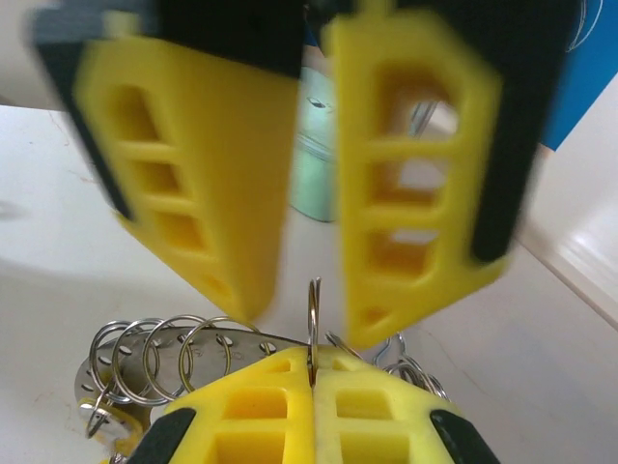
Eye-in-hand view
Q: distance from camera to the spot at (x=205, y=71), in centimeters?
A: 6.1
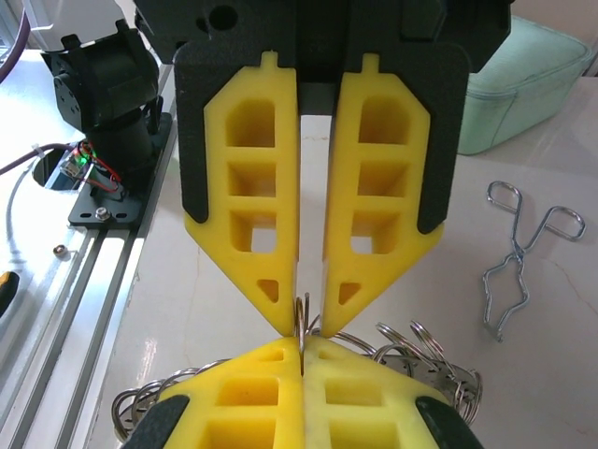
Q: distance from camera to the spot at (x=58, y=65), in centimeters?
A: 31.0
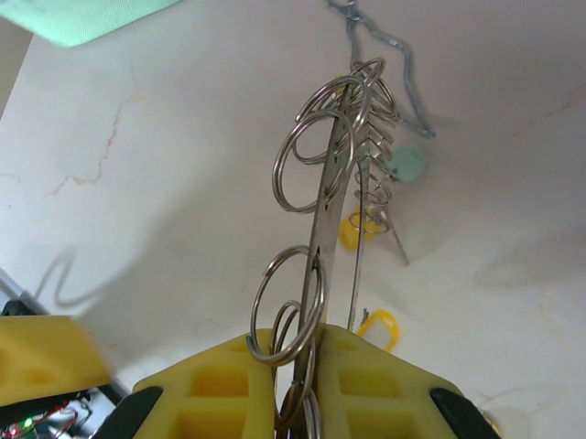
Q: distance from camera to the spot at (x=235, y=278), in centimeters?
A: 29.1
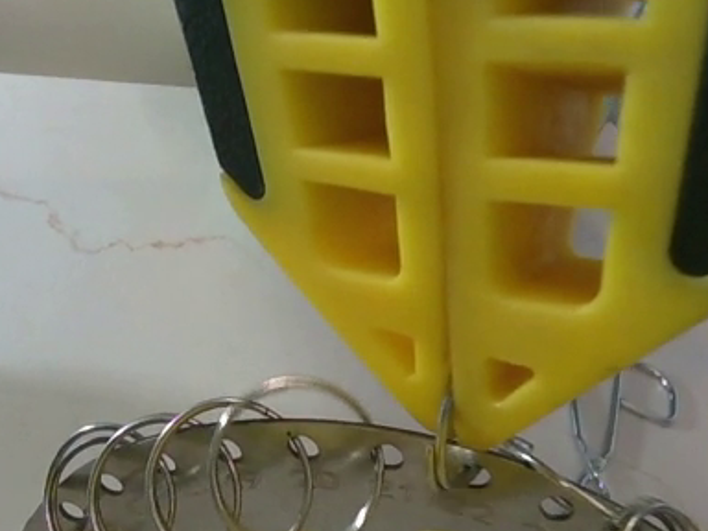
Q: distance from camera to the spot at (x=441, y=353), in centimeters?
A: 7.5
